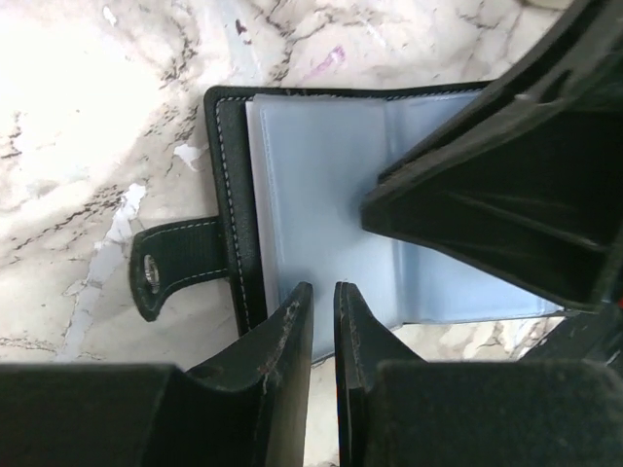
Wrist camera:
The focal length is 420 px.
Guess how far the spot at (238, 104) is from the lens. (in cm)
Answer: 14.1 cm
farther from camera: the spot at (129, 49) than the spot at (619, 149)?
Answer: Yes
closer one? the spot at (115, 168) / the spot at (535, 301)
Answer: The spot at (115, 168)
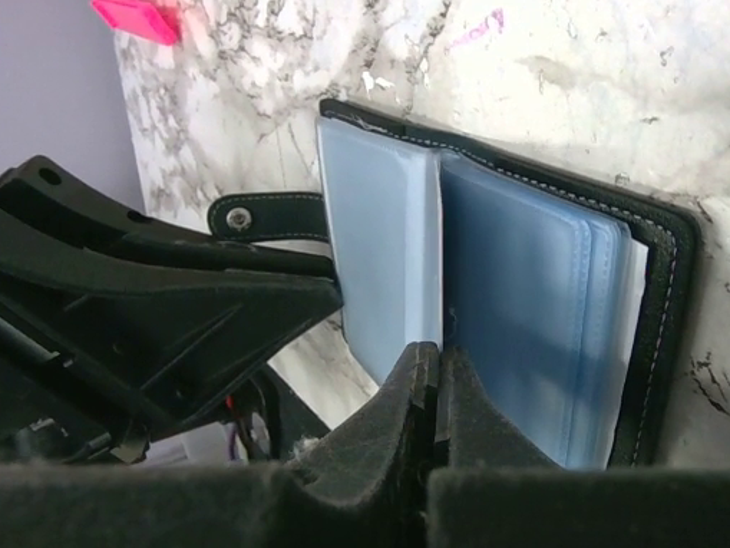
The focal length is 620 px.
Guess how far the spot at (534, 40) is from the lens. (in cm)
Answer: 14.2 cm
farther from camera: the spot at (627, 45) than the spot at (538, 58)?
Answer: No
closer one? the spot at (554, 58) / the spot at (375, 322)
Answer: The spot at (554, 58)
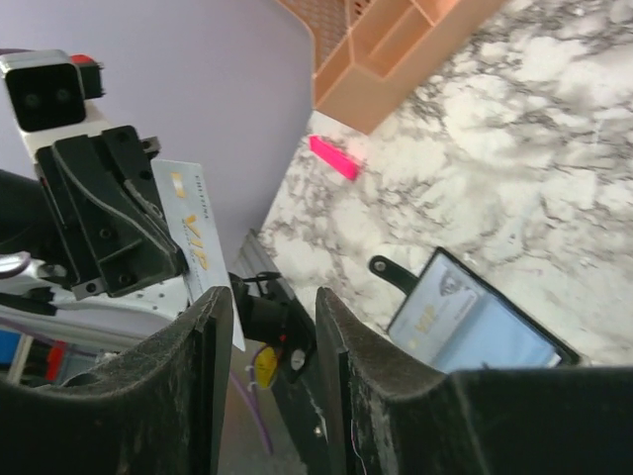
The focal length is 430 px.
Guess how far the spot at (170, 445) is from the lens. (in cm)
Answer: 7.4 cm
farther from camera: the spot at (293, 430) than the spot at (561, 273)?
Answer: Yes
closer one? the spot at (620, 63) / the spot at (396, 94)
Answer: The spot at (620, 63)
